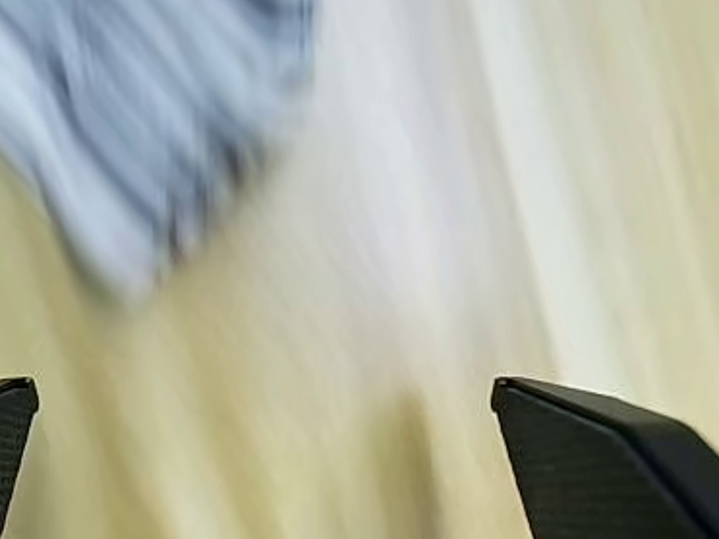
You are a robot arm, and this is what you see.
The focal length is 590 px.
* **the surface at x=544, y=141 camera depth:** 14.7 cm
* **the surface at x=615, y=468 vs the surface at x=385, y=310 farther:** The surface at x=385, y=310
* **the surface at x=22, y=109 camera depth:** 11.5 cm
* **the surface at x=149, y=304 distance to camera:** 11.6 cm
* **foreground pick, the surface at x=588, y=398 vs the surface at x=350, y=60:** The surface at x=588, y=398
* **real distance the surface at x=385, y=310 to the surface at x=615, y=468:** 6.5 cm
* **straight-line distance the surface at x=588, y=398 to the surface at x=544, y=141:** 7.8 cm
